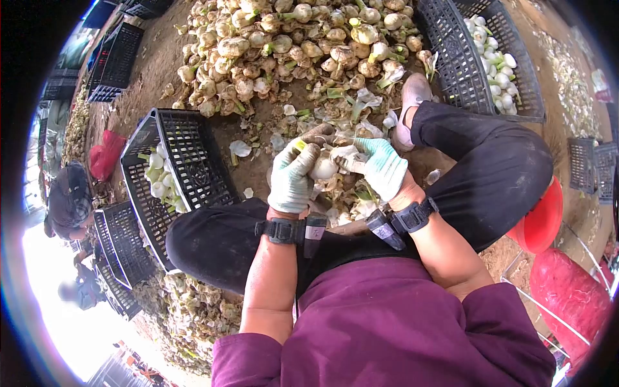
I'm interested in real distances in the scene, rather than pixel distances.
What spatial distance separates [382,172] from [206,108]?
1.810 feet

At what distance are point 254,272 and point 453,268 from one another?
0.294 meters

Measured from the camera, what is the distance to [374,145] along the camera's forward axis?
0.859 feet

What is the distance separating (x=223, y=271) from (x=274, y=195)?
0.162 meters

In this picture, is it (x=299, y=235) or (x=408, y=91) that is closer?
(x=299, y=235)

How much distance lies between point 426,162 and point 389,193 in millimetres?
390

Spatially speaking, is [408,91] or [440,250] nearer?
[440,250]

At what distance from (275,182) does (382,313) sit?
21.7 cm

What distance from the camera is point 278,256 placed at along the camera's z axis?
276 millimetres

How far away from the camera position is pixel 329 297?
0.808 feet

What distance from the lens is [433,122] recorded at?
37.6 cm

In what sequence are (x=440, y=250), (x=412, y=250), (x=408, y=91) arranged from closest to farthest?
(x=440, y=250)
(x=412, y=250)
(x=408, y=91)

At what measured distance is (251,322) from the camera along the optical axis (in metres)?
0.226

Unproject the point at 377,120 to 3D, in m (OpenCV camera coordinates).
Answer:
(0.145, -0.228, 0.533)

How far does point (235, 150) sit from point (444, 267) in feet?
2.061

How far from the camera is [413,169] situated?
57.2cm

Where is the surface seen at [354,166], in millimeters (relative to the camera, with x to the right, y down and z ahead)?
(36, -45, 264)

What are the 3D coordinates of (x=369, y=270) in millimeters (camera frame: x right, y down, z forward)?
(59, 101, 268)

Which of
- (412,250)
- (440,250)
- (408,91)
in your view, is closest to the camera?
(440,250)

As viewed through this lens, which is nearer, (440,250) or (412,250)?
(440,250)

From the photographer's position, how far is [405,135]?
0.472 m

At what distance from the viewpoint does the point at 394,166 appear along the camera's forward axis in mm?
244

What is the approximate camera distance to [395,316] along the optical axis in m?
0.175
